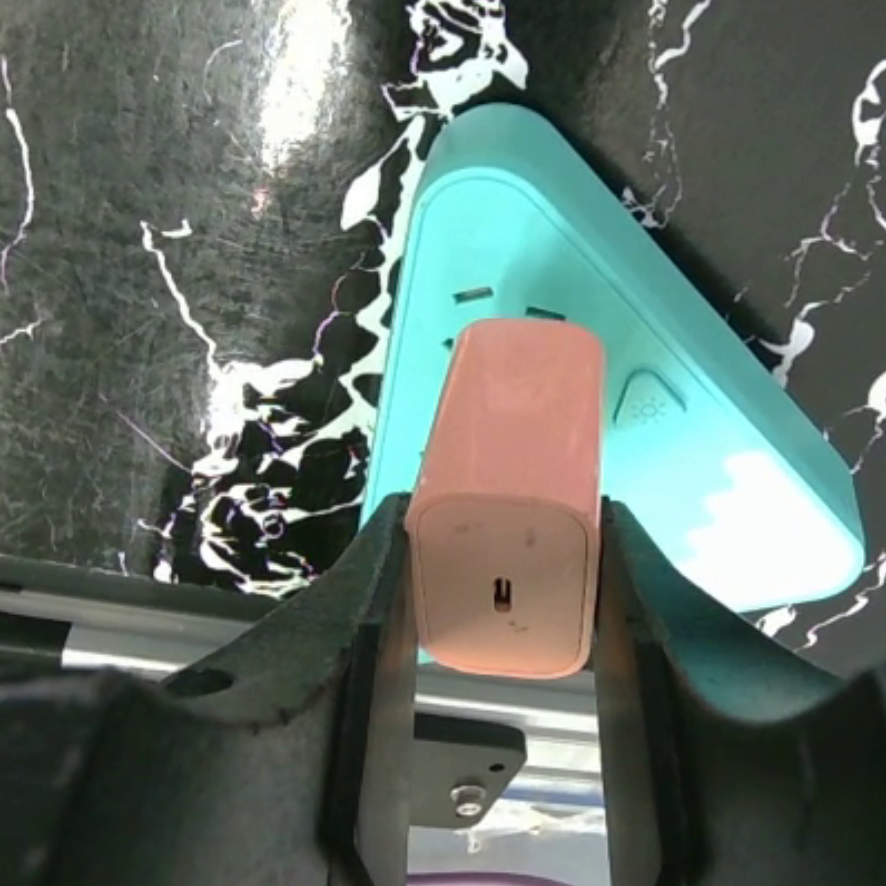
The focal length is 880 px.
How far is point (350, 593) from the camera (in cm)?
10.2
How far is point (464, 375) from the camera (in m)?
0.138
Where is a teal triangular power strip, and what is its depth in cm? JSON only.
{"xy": [711, 470], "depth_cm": 18.6}
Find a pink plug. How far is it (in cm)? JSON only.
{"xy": [508, 499], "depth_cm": 11.7}
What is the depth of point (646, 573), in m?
0.110
